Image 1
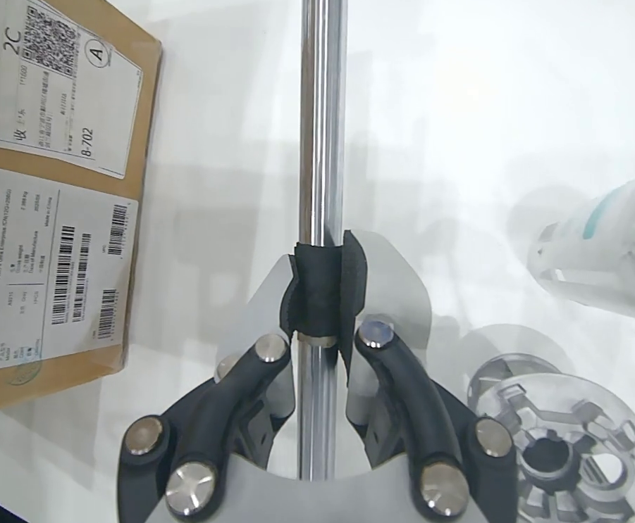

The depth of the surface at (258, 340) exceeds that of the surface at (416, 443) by 2.2 cm.
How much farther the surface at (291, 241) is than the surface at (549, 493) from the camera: 9.4 cm.
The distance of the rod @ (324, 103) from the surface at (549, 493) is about 14.6 cm.
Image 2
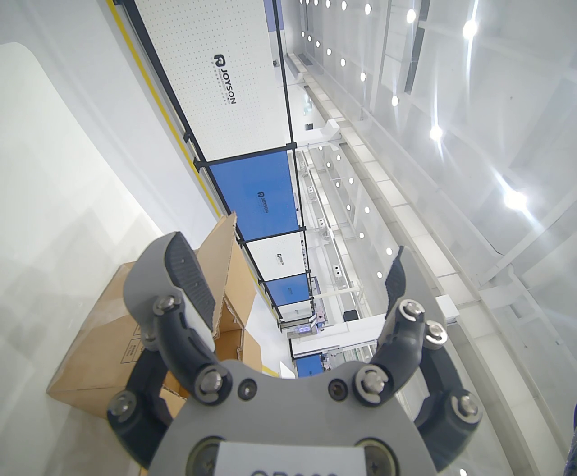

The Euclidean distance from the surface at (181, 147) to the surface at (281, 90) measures 116.7 cm.
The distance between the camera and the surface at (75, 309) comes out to 30.7 cm.
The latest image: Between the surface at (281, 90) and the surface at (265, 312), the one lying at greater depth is the surface at (265, 312).
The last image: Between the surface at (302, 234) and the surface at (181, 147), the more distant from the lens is the surface at (302, 234).
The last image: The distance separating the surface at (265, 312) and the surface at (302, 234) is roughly 227.0 cm.
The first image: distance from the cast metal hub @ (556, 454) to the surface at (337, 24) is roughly 15.6 cm
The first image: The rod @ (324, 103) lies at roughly 10.4 cm from the camera.
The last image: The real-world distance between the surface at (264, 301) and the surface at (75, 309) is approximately 488.1 cm.
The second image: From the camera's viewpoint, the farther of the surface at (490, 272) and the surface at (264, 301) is the surface at (490, 272).
